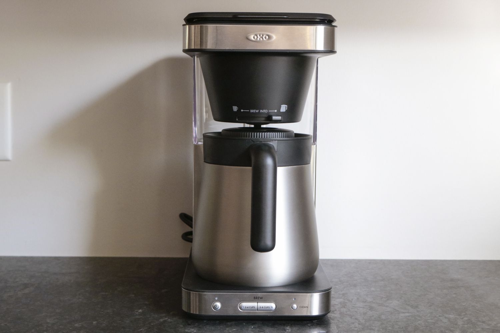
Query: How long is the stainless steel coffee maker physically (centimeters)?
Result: 35.8 cm
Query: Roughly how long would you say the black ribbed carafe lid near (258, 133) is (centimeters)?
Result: 8.7 cm
